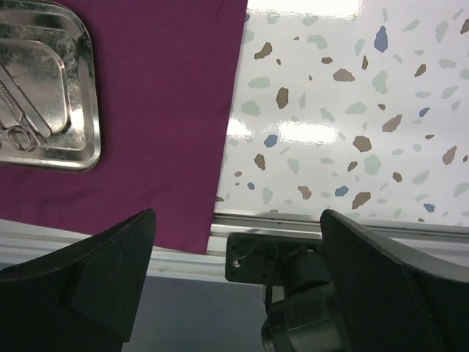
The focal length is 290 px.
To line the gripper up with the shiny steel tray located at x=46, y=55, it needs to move 188 mm left.
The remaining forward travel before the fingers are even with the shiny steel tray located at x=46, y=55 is 190 mm.
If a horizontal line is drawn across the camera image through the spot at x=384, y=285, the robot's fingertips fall above it.
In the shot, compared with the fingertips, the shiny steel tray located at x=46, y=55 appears higher.
